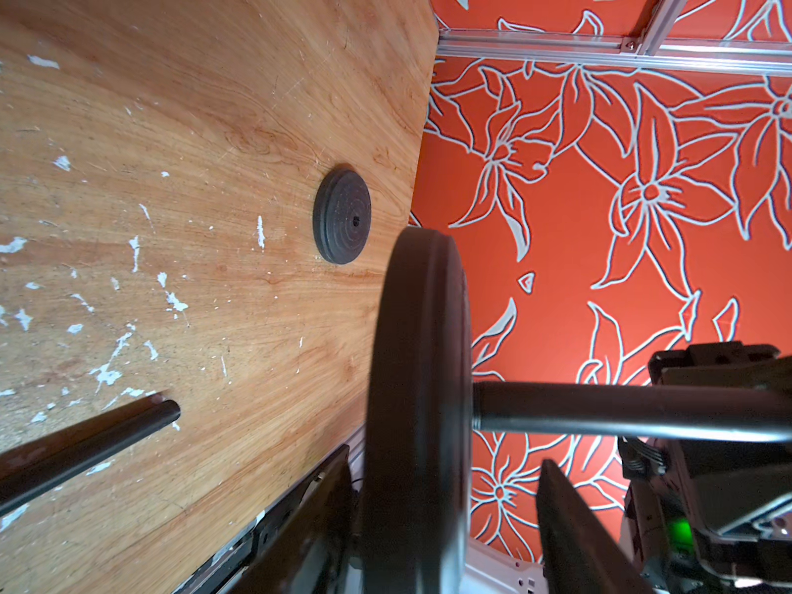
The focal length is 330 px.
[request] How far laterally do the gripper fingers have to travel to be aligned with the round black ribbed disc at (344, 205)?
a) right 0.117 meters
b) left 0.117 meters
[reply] b) left 0.117 meters
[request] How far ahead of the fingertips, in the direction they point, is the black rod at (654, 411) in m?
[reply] 0.018 meters.
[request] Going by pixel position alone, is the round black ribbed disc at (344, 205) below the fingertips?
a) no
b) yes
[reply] a) no
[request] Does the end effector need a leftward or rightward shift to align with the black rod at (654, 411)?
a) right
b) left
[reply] a) right
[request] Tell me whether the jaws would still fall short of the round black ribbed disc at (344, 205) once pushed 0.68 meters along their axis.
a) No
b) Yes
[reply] a) No
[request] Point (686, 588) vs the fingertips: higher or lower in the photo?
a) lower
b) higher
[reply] a) lower
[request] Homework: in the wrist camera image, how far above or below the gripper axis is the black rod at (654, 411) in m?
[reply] Up 0.005 meters.
